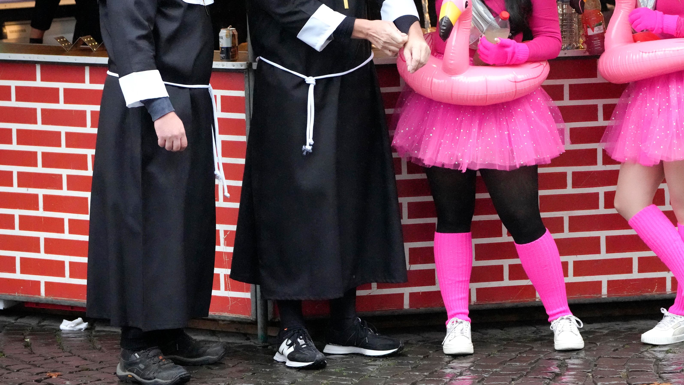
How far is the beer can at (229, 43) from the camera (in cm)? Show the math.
Endpoints: (229, 25), (231, 61)
Real size ≈ 14.4 cm
Size in pixels = √((231 − 229)² + (61 − 25)²) = 36 px
Focal length ≈ 2100 px
Distance = focal length × real size ÷ size in pixels = 2100 × 14.4 ÷ 36 = 840.0 cm
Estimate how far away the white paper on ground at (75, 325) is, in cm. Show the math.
Endpoints: (60, 324), (88, 324)
Real size ≈ 12.0 cm
Size in pixels = 88 − 60 = 28 px
Distance = focal length × real size ÷ size in pixels = 2100 × 12.0 ÷ 28 = 900.0 cm
